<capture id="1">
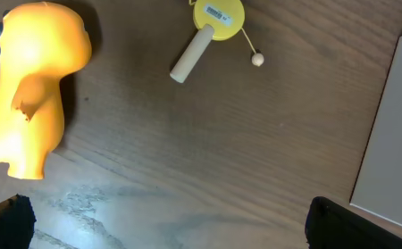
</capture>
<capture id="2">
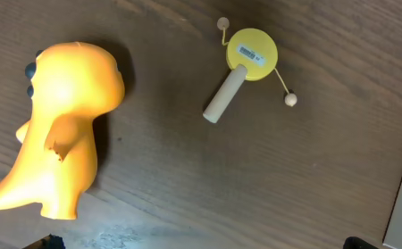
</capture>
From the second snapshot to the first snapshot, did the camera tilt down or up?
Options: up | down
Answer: down
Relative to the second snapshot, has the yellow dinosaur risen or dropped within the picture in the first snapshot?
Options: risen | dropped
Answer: risen
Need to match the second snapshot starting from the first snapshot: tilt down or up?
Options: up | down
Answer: up
